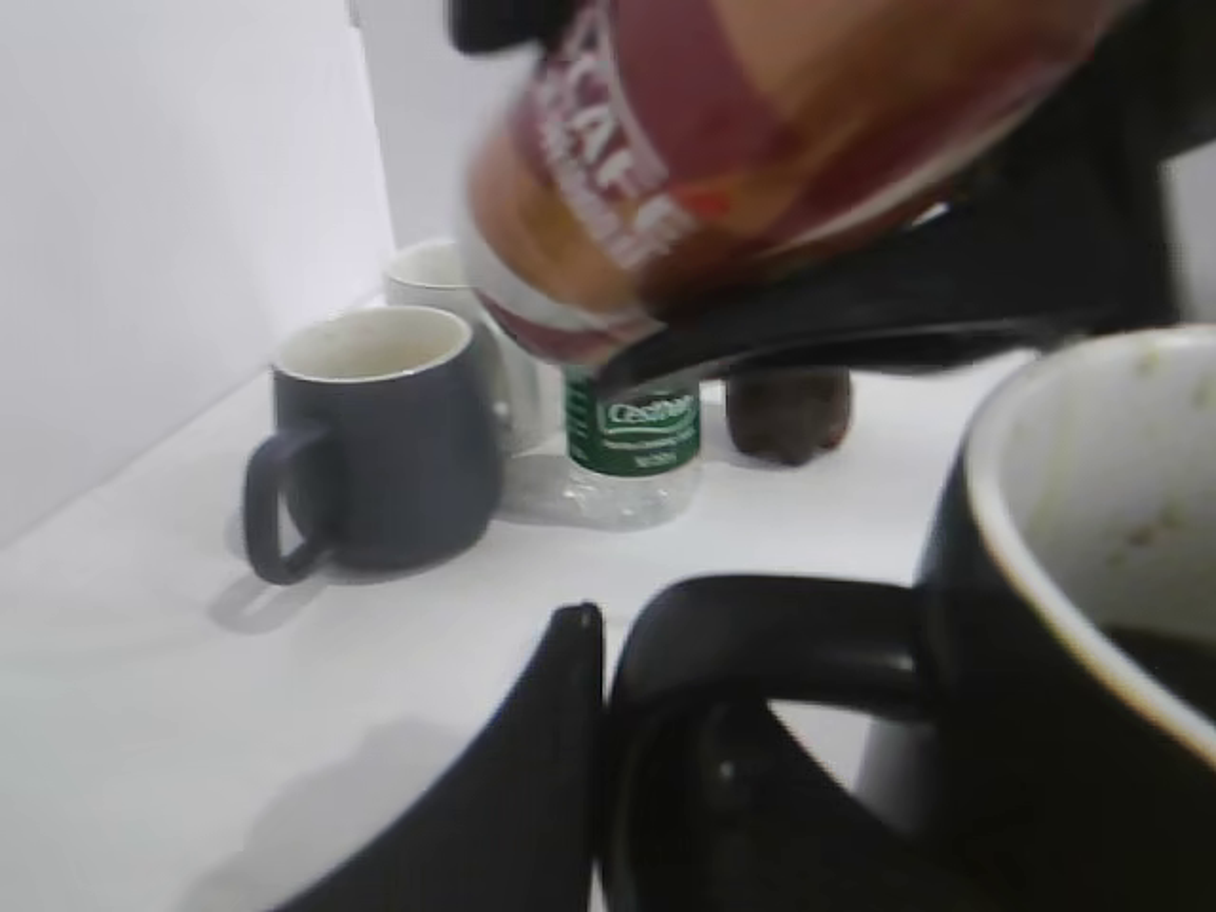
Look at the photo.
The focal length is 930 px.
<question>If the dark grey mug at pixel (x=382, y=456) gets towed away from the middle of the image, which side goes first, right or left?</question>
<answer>Left</answer>
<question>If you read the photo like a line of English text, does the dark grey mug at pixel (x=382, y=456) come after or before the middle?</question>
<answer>Before</answer>
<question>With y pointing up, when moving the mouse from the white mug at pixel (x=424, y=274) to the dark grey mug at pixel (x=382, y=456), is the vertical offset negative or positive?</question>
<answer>Negative</answer>
